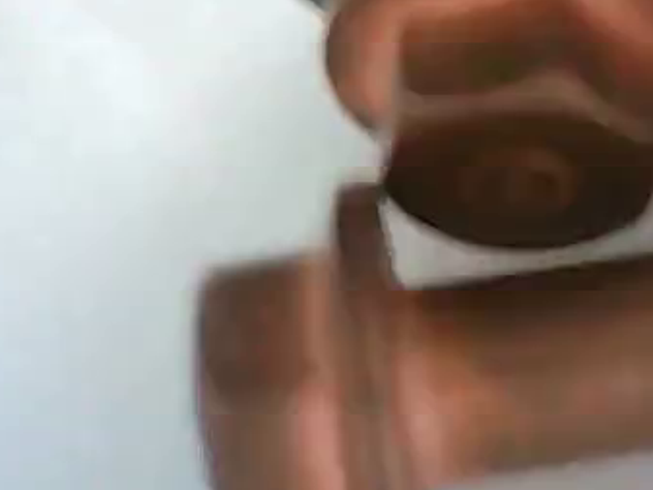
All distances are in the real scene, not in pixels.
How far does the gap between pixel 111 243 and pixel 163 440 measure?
39 millimetres

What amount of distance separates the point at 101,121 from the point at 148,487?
0.069m

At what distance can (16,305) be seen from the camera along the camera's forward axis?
142 mm

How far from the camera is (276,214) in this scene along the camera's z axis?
13.6 cm

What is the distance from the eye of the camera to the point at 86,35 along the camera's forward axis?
0.124m

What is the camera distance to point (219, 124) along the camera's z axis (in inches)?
5.10

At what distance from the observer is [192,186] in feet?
0.439

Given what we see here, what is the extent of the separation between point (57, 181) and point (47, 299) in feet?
0.069

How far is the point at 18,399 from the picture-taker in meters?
0.150

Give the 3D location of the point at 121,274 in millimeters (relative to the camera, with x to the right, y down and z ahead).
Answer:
(-33, 5, 140)

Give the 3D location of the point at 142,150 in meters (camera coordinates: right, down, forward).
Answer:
(-0.028, -0.014, 0.131)

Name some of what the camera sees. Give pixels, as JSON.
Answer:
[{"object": "held bolt", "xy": [522, 93]}]

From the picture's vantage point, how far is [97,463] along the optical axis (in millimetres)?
156

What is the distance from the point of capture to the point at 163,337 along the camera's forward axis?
14.5 centimetres

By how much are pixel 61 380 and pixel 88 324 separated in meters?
0.012
